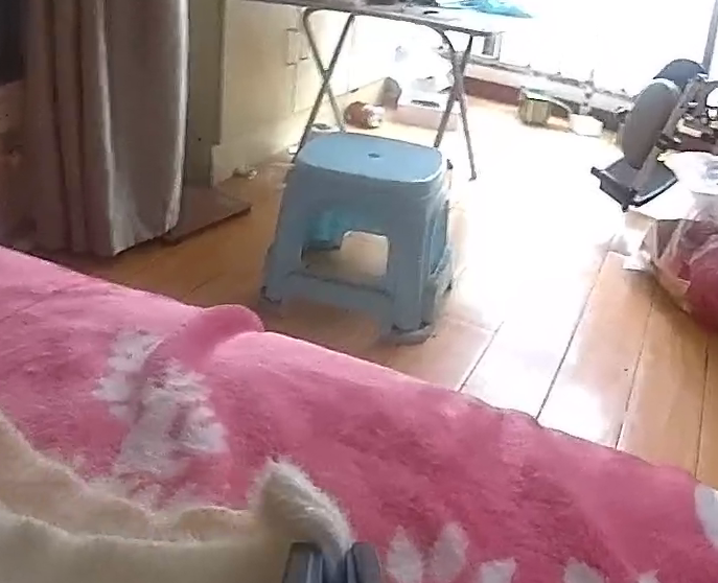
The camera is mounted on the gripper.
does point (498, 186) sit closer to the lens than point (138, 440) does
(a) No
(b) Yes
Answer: (a) No
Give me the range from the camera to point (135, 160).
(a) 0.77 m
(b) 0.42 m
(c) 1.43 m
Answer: (c) 1.43 m
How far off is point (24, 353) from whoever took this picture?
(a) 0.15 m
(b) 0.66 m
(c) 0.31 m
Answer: (c) 0.31 m
